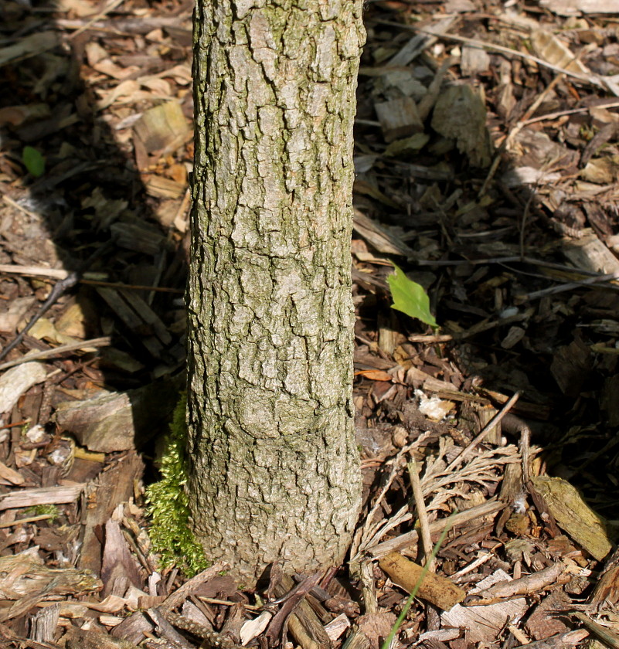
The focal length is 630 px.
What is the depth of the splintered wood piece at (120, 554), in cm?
246.7
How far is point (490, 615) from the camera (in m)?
2.291
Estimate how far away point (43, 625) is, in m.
2.230
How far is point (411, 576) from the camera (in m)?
2.363
